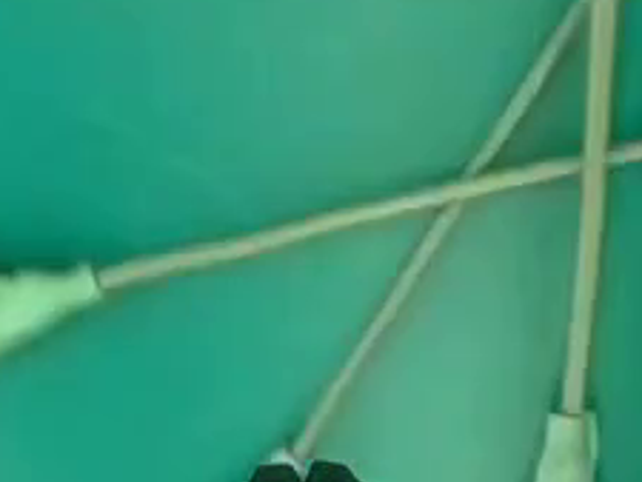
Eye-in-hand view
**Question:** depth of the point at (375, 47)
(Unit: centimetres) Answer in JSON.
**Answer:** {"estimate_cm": 21.5}

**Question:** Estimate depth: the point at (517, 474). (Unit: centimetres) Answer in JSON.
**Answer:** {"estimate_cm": 23.3}

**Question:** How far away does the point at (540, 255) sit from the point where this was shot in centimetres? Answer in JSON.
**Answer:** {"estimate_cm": 21.7}

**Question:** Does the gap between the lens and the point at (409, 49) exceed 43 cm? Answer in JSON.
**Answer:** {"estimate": false}

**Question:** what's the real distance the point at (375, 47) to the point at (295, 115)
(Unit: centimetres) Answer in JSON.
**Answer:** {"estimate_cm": 2.4}

